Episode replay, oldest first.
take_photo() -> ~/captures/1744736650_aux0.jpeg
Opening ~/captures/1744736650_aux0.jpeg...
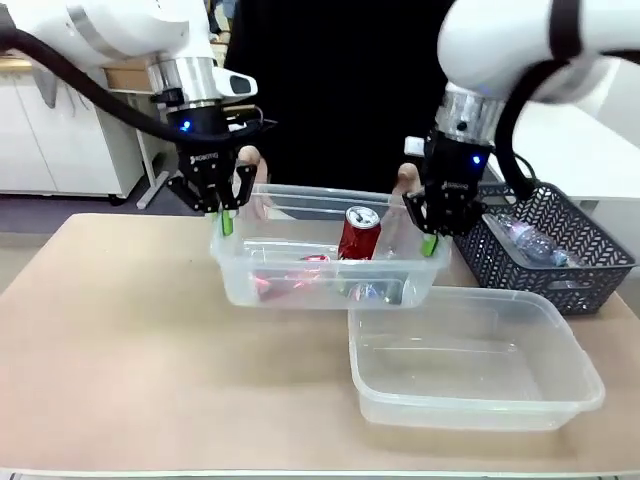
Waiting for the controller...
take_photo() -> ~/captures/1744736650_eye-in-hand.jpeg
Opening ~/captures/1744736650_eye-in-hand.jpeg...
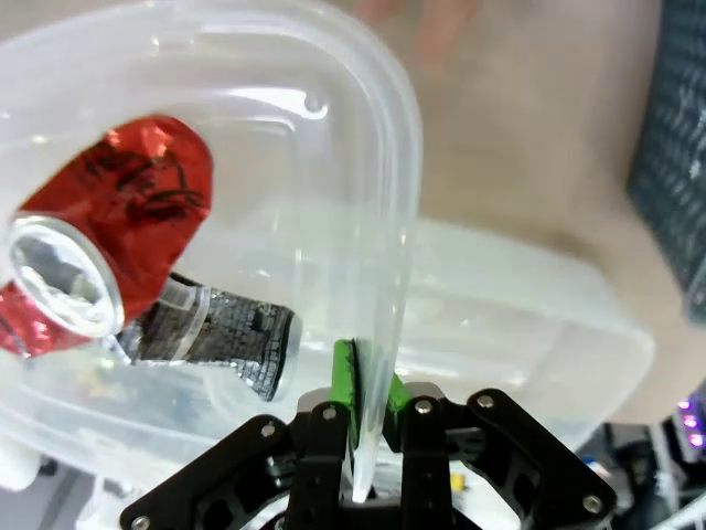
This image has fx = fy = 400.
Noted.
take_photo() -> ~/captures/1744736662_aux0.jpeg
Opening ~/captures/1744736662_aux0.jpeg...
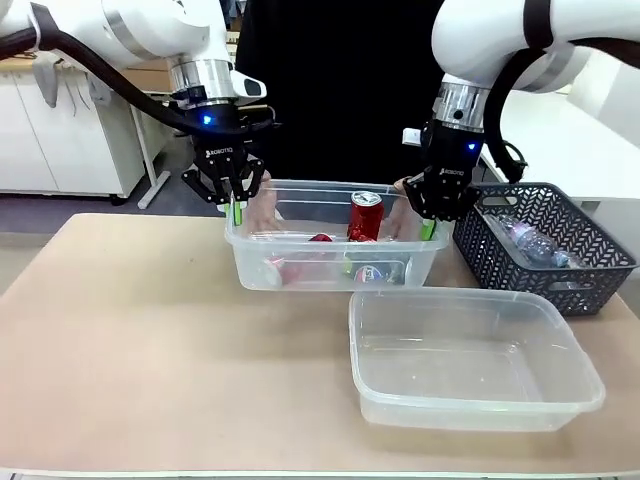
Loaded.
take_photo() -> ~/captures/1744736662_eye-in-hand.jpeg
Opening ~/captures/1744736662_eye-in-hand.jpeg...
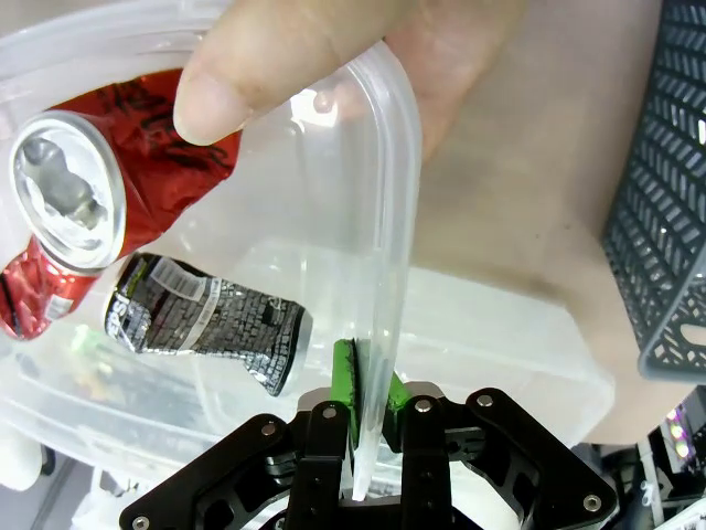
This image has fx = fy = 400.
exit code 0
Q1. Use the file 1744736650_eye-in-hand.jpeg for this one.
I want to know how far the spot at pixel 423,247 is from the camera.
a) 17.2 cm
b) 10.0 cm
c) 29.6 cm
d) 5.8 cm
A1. c

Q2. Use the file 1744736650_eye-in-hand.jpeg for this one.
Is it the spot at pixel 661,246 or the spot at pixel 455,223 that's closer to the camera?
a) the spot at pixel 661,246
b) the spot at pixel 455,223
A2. a

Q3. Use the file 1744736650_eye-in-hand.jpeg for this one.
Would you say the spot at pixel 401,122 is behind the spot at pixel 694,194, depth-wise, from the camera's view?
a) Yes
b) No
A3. a

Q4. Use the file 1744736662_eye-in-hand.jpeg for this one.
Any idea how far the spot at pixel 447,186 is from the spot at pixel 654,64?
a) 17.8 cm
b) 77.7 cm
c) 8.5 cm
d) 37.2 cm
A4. a

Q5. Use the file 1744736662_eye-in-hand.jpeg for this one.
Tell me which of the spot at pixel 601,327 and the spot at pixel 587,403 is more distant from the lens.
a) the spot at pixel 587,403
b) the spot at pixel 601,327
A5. b

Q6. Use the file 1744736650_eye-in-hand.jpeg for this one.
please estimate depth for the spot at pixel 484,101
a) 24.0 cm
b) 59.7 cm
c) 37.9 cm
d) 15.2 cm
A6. a

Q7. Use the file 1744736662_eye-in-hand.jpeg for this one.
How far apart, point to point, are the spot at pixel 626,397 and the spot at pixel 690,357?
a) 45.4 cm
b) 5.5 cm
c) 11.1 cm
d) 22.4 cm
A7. d

